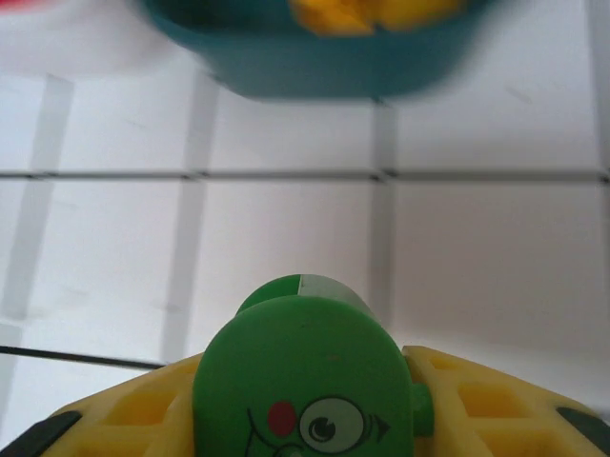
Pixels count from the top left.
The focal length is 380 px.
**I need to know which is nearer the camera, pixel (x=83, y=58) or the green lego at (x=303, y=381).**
green lego at (x=303, y=381)

